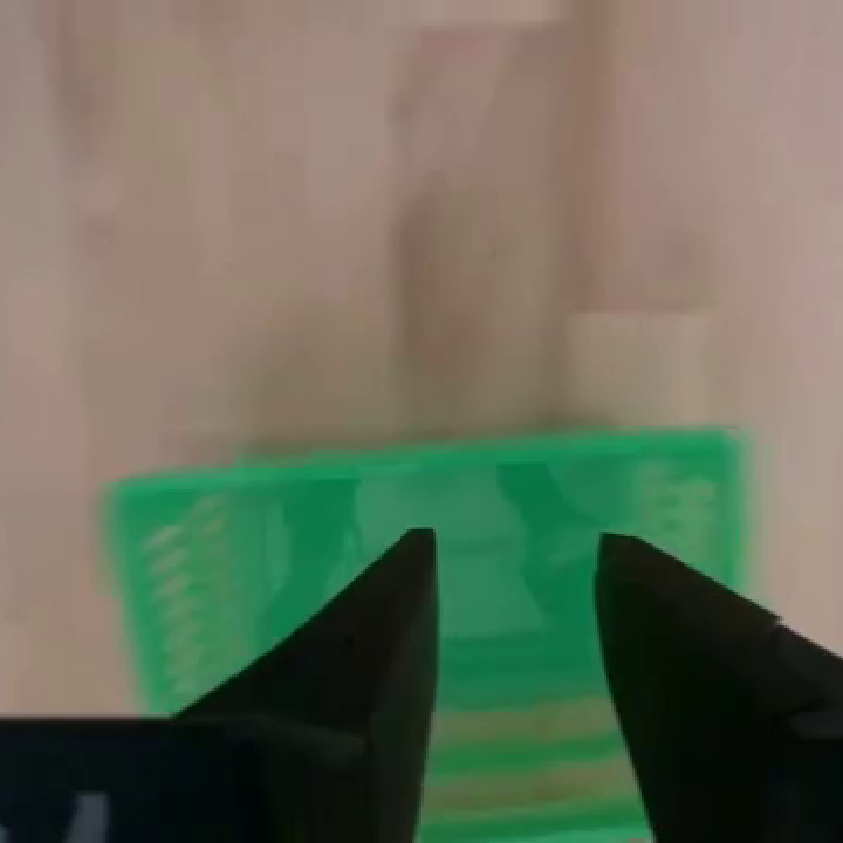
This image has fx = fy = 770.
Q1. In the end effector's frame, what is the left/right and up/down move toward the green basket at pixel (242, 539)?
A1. left: 77mm / down: 61mm

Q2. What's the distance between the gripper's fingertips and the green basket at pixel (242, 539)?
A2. 150mm

